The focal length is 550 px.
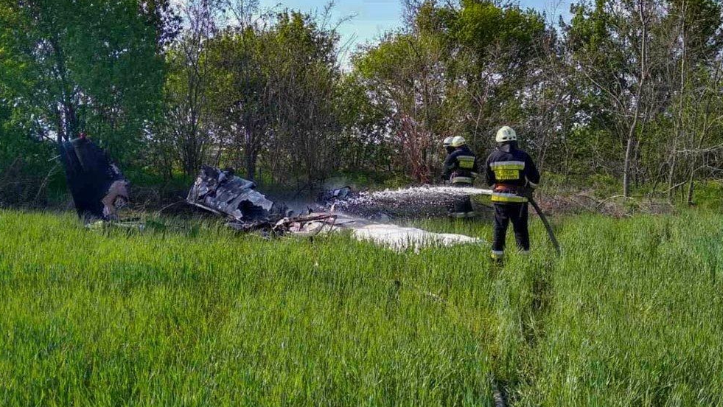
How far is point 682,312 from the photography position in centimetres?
434

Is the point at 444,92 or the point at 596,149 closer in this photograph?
the point at 444,92

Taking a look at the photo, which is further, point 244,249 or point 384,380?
point 244,249

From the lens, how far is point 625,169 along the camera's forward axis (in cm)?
1360

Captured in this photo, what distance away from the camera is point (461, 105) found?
14560 mm

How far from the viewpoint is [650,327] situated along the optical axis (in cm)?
386

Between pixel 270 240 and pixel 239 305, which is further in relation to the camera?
pixel 270 240

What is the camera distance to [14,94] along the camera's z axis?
10945 mm

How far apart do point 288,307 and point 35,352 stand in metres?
1.64

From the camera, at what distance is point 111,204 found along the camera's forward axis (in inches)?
326

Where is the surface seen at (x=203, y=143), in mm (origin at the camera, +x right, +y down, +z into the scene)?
(-3933, -1505, 13852)

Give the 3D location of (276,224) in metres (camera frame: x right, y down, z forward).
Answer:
(-1.22, 0.30, 8.02)

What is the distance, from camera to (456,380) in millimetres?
3097

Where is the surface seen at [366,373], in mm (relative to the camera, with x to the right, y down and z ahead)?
(30, 930, 3056)

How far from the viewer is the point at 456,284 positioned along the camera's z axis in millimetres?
5300

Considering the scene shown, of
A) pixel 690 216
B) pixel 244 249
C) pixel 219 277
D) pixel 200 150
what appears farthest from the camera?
pixel 200 150

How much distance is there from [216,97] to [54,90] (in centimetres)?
370

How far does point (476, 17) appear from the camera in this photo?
1779 cm

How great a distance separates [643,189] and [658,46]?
4.22 meters

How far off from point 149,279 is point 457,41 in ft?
47.7

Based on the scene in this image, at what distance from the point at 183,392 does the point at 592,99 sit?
1830cm

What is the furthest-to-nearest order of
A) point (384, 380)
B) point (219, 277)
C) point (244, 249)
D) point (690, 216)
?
point (690, 216) → point (244, 249) → point (219, 277) → point (384, 380)

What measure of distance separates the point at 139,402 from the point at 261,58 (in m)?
12.3
